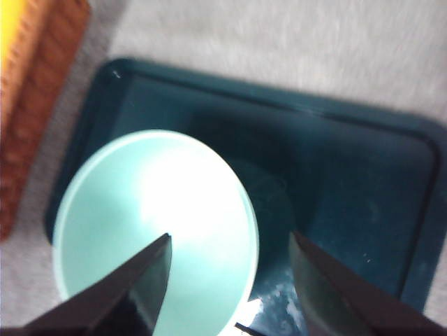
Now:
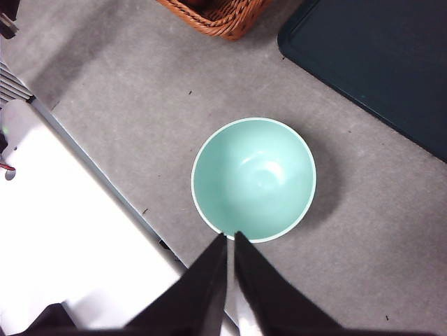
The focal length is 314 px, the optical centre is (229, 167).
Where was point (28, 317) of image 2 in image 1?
out of view
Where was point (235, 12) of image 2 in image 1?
out of view
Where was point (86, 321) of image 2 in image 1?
out of view
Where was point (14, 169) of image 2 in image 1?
out of view
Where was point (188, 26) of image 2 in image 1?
out of view
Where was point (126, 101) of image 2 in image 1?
out of view
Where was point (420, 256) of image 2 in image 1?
out of view
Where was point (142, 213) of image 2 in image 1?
out of view
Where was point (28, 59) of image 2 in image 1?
out of view
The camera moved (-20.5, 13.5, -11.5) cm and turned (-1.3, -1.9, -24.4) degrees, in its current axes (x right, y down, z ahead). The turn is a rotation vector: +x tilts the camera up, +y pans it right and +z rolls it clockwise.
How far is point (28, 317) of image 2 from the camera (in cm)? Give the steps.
Same point in image 1: out of view, so can't triangulate
Depth ≈ 38.3 cm
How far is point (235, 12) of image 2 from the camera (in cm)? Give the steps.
Same point in image 1: out of view, so can't triangulate
Depth ≈ 33.4 cm
